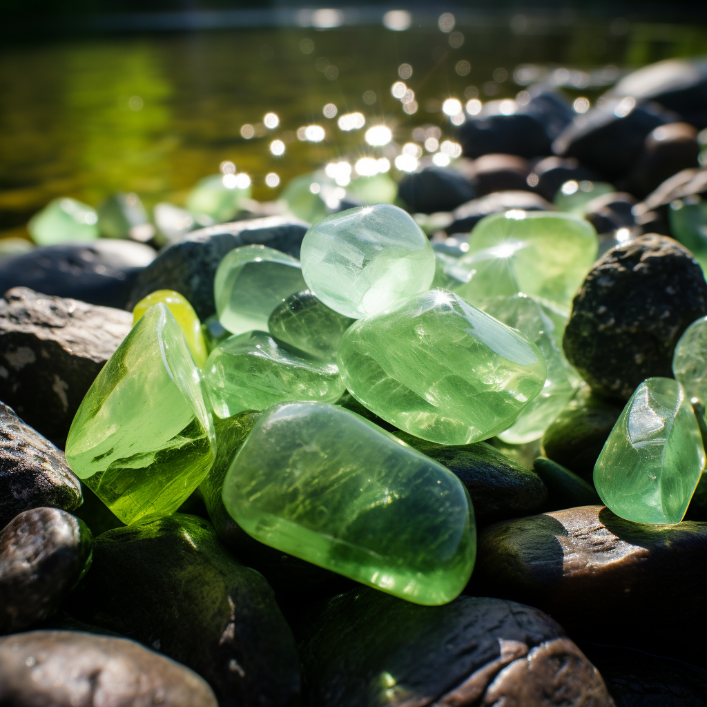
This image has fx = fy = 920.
**Compute the norm of the vector from the green calcite stone near (x=353, y=502) to the dark wet rock near (x=207, y=256).**
4.2 in

**which is deeper the spot at pixel (x=14, y=560) or the dark wet rock near (x=207, y=256)**
the dark wet rock near (x=207, y=256)

**The spot at pixel (x=333, y=313) or the green calcite stone near (x=353, y=502), farther from camera?**
the spot at pixel (x=333, y=313)

**farther from camera: the spot at pixel (x=696, y=216) than the spot at pixel (x=658, y=400)? True or false?**
true

